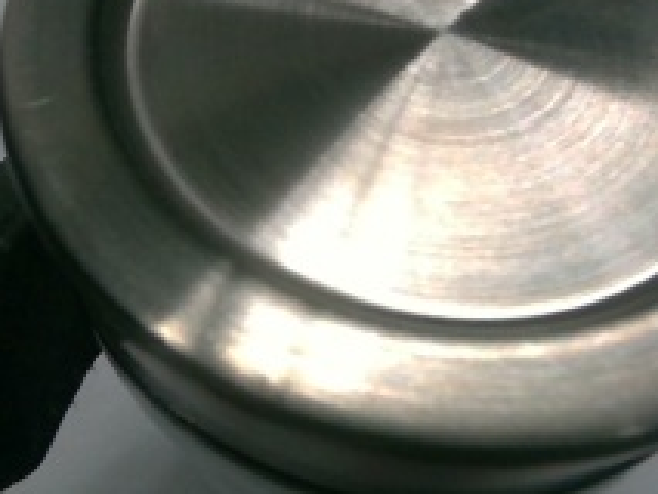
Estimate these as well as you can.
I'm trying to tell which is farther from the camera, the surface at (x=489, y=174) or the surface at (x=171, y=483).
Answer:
The surface at (x=171, y=483)
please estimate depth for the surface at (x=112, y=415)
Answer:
~14.3 centimetres
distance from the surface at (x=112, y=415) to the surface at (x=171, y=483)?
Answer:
~1.9 centimetres
